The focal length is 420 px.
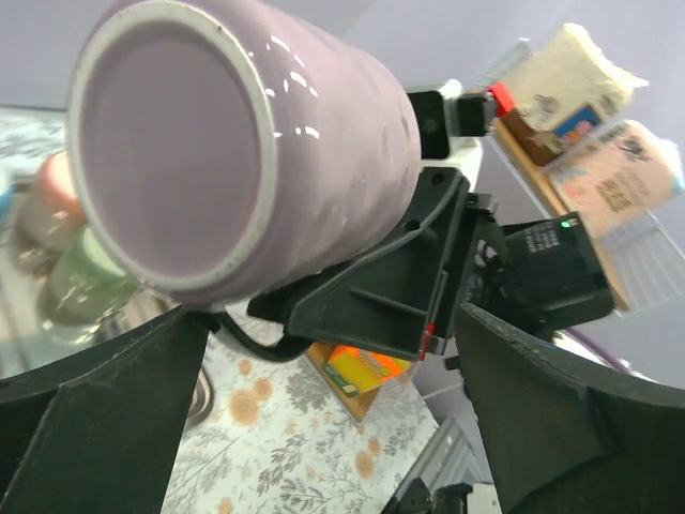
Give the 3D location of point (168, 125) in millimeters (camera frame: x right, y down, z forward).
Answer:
(-39, -32, 98)

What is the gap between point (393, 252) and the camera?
7.97 inches

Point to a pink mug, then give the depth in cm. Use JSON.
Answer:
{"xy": [48, 205], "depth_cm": 43.1}

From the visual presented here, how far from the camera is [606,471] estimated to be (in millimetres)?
67

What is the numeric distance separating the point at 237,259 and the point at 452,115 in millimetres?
185

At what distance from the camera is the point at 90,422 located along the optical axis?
7.9cm

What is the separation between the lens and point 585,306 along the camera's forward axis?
0.875ft

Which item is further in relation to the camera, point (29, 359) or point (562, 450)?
point (29, 359)

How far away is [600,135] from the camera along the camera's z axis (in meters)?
0.499

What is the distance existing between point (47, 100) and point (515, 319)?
0.650m

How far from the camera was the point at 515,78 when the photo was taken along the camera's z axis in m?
0.497

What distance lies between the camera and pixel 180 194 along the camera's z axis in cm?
10.1

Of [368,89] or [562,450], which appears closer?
[562,450]

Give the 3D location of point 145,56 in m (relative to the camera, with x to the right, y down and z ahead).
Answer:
(-0.043, -0.047, 0.095)

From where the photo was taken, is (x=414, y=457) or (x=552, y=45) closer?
(x=552, y=45)

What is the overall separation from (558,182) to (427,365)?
0.467m

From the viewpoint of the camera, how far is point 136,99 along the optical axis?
0.325 feet
